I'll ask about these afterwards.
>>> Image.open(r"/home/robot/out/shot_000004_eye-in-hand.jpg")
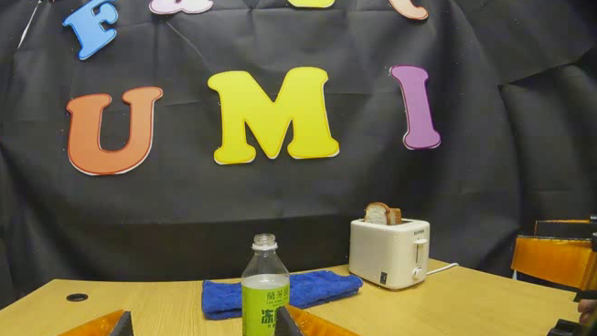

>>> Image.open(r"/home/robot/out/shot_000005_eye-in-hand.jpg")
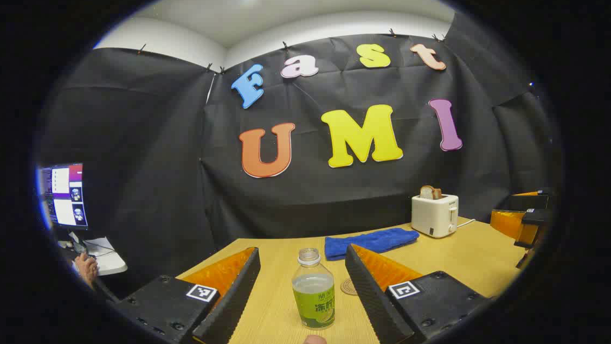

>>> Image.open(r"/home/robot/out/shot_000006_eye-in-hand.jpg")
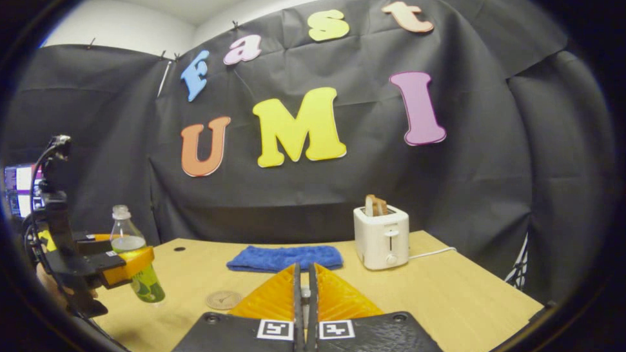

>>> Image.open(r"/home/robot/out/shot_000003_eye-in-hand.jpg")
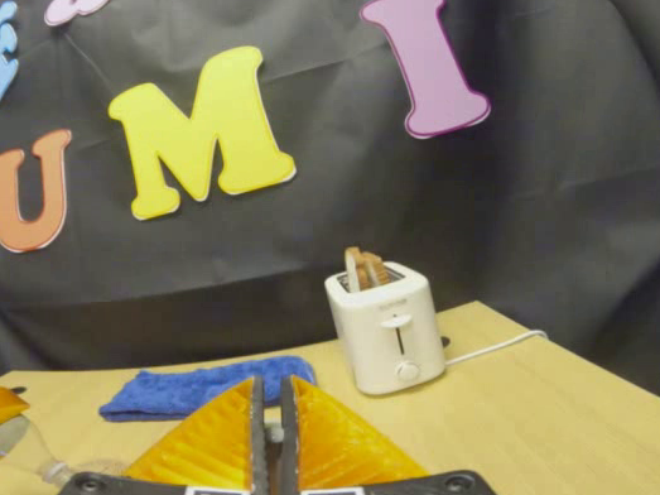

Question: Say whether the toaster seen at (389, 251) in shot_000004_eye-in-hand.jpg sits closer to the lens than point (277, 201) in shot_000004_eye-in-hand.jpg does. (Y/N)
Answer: Y

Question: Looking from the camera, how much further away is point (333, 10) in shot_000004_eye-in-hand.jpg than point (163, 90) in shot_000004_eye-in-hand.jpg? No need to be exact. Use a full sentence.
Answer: With point (163, 90) in shot_000004_eye-in-hand.jpg set to zero depth, point (333, 10) in shot_000004_eye-in-hand.jpg sits at 17 cm.

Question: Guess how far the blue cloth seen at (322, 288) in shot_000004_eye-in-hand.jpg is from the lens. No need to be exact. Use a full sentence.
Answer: From where the picture was taken, the blue cloth seen at (322, 288) in shot_000004_eye-in-hand.jpg is about 54 cm away.

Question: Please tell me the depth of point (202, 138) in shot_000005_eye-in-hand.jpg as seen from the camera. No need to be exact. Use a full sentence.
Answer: Looking through the camera, point (202, 138) in shot_000005_eye-in-hand.jpg is about 86 cm away.

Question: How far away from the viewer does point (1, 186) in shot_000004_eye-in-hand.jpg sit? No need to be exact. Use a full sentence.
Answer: Relative to the camera, point (1, 186) in shot_000004_eye-in-hand.jpg sits at a depth of 51 cm.

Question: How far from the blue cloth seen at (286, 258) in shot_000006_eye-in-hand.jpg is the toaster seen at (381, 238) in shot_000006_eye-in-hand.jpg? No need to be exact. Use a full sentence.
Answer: The segment joining the toaster seen at (381, 238) in shot_000006_eye-in-hand.jpg and the blue cloth seen at (286, 258) in shot_000006_eye-in-hand.jpg has a length of 29 cm.

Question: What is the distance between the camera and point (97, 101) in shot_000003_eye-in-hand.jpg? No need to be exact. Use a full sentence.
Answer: The camera depth at point (97, 101) in shot_000003_eye-in-hand.jpg is 73 cm.

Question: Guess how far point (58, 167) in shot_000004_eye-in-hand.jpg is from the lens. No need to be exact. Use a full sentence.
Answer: In camera coordinates, point (58, 167) in shot_000004_eye-in-hand.jpg has a depth of 60 cm.

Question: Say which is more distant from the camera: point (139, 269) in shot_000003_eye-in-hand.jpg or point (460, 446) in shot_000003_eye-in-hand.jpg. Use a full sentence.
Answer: Between point (139, 269) in shot_000003_eye-in-hand.jpg and point (460, 446) in shot_000003_eye-in-hand.jpg, the object deeper in the scene is point (139, 269) in shot_000003_eye-in-hand.jpg.

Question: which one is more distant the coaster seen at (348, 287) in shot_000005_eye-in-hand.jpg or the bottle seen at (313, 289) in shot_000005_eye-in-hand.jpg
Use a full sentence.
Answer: Of the pair the coaster seen at (348, 287) in shot_000005_eye-in-hand.jpg and the bottle seen at (313, 289) in shot_000005_eye-in-hand.jpg, the one farther out is the coaster.

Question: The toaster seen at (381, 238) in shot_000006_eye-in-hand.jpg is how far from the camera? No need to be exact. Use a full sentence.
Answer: From where the picture was taken, the toaster seen at (381, 238) in shot_000006_eye-in-hand.jpg is about 44 cm away.

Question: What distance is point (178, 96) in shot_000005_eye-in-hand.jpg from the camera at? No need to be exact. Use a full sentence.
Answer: Point (178, 96) in shot_000005_eye-in-hand.jpg lies at roughly 73 cm from the camera.

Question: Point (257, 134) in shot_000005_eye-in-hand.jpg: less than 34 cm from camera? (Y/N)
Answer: N

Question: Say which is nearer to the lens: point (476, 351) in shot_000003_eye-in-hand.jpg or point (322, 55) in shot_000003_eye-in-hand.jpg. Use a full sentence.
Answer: Comparing point (476, 351) in shot_000003_eye-in-hand.jpg and point (322, 55) in shot_000003_eye-in-hand.jpg, the smaller distance from the camera belongs to point (476, 351) in shot_000003_eye-in-hand.jpg.

